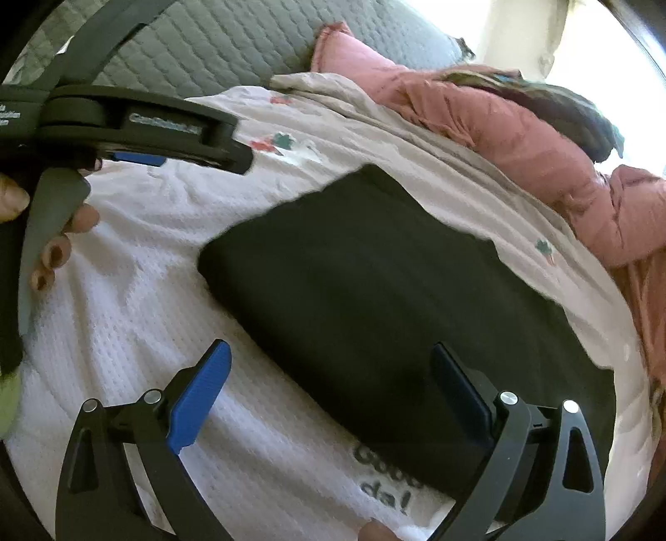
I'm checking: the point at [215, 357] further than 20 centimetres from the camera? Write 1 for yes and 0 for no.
0
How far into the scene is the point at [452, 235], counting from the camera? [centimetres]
around 23.2 centimetres
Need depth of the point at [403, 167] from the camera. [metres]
around 0.330 metres
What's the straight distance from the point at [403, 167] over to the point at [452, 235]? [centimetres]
around 14.9 centimetres
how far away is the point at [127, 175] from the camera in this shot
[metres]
around 0.196 metres
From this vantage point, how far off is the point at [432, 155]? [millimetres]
around 421 millimetres
